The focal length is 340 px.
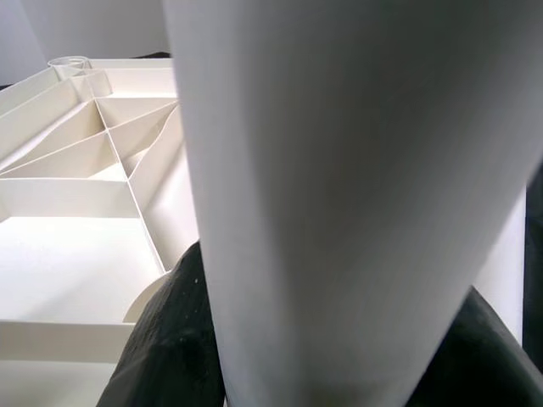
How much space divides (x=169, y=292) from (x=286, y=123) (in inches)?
1.56

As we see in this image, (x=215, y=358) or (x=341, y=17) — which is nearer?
(x=341, y=17)

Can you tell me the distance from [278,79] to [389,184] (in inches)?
0.82

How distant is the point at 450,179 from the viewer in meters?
0.049

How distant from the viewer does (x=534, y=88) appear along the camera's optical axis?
0.045 meters

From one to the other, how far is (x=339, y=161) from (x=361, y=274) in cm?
2.0

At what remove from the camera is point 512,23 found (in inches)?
1.52

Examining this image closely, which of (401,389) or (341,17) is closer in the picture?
(341,17)

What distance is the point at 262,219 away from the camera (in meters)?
0.053

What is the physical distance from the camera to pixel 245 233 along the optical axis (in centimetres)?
5.5

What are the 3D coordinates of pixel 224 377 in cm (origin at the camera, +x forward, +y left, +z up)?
(6.2, 0.8, -3.2)

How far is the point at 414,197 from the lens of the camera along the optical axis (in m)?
0.049

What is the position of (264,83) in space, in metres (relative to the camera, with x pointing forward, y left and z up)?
(0.045, 0.001, 0.015)

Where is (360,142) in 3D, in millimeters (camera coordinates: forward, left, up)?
(45, -12, 8)

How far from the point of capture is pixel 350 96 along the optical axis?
42 mm

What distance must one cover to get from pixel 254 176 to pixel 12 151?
1.009 ft

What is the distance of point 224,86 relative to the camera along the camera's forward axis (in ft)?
0.159

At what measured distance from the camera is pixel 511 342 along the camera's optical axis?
0.060m

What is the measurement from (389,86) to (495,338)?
1.97 inches
